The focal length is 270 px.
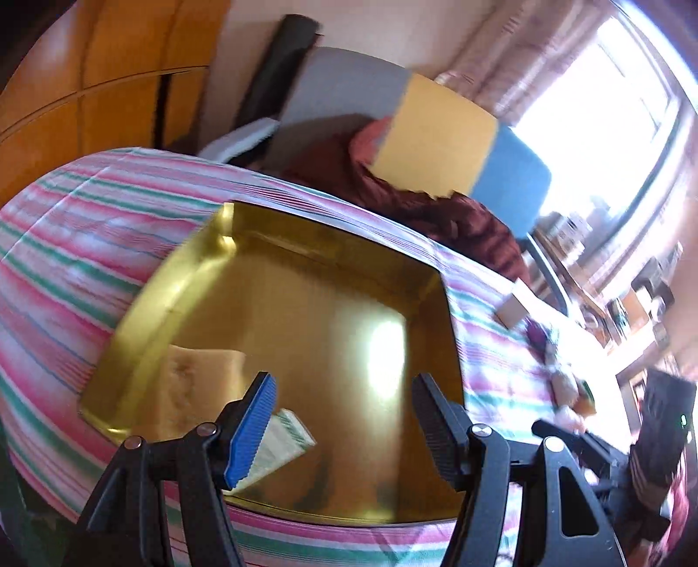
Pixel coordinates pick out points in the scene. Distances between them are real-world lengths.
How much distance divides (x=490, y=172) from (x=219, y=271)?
1.02 metres

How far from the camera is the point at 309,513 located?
15.5 cm

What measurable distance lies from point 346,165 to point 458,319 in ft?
1.74

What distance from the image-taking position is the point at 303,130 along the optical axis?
80.4 centimetres

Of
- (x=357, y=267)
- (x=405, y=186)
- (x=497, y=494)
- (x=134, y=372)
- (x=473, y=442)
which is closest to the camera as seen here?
(x=497, y=494)

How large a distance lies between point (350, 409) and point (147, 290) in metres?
0.20

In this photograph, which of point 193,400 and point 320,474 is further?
point 320,474

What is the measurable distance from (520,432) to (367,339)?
245 mm

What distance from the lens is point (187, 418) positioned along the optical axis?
14.7cm

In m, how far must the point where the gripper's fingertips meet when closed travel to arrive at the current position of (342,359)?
0.13

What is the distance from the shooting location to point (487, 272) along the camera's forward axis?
511 millimetres

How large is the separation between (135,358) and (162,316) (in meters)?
0.05

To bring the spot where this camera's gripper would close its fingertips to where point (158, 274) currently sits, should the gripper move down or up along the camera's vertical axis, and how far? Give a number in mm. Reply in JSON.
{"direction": "up", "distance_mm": 60}

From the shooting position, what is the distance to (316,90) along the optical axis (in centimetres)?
71.5

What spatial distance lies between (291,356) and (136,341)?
0.14 metres

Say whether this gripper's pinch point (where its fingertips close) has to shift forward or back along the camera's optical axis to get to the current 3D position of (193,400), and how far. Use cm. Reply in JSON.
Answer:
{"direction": "forward", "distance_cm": 2.5}

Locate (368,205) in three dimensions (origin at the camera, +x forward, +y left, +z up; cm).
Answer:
(67.0, -6.7, 26.2)

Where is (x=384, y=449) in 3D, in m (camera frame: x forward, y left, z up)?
(0.210, -0.036, -0.127)

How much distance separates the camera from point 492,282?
19.32 inches

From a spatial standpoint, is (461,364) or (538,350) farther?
(538,350)

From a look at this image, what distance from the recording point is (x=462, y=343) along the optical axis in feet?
1.09

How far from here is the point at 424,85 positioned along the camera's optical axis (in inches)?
27.00

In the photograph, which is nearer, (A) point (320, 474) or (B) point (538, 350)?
(A) point (320, 474)

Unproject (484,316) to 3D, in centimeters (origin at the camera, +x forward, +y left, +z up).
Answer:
(39.5, -23.1, -1.9)

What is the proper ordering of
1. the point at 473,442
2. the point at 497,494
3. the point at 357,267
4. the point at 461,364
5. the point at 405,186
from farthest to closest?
1. the point at 405,186
2. the point at 357,267
3. the point at 461,364
4. the point at 473,442
5. the point at 497,494

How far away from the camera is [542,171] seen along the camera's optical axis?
0.81m

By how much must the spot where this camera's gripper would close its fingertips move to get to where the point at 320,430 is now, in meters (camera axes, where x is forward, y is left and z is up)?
(0.075, 0.018, -0.070)
